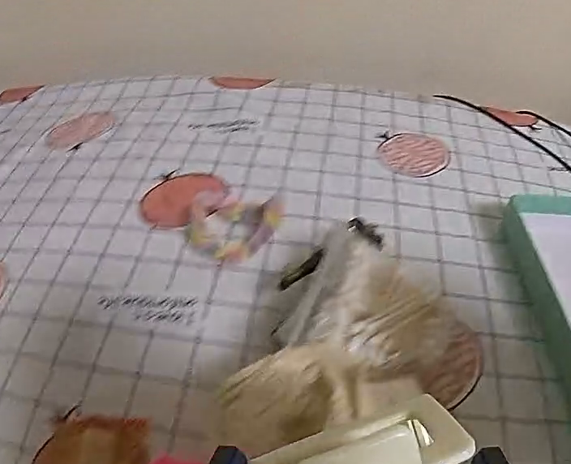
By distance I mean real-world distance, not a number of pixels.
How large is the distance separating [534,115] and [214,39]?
1.202ft

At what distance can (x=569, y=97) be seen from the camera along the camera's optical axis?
1.640 ft

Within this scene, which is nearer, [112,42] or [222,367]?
[222,367]

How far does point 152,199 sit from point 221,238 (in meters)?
0.075

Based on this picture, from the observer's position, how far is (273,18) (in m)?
0.512

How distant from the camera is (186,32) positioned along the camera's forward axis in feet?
1.749

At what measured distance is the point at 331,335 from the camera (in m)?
0.223

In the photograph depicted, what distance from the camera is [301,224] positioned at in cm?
35.3

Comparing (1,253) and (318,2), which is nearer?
(1,253)

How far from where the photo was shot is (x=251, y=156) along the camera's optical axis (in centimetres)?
41.8

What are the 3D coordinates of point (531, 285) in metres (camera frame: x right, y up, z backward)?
(0.160, -0.031, -0.297)

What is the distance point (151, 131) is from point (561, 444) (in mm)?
419

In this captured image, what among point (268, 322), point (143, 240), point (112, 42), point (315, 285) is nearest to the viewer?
point (315, 285)

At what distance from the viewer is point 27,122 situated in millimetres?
498

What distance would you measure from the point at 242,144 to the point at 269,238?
124 millimetres

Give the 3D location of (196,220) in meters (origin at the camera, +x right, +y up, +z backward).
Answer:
(-0.064, 0.010, -0.359)

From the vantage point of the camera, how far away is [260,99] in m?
0.496

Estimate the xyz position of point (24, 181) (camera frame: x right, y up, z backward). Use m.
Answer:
(-0.238, 0.056, -0.411)

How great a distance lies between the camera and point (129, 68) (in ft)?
1.857

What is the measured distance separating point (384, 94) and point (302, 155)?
147 millimetres

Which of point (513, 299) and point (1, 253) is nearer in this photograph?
point (513, 299)

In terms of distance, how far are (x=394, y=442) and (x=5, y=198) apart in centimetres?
41.6

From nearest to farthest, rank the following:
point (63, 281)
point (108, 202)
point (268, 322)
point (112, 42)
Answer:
1. point (268, 322)
2. point (63, 281)
3. point (108, 202)
4. point (112, 42)
